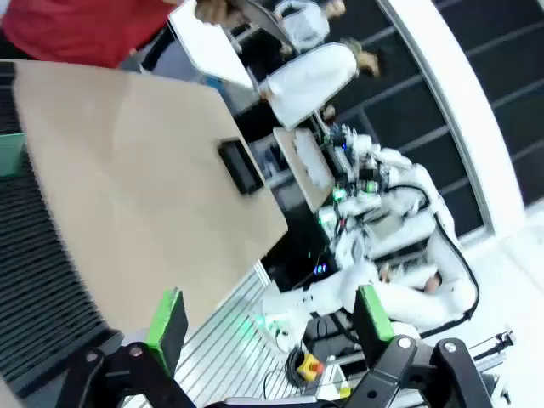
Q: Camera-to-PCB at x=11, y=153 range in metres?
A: about 0.29 m
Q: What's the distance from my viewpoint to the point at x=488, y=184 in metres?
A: about 3.87 m
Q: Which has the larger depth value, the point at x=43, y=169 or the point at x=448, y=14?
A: the point at x=448, y=14
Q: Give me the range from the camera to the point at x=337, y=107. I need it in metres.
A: about 4.56 m
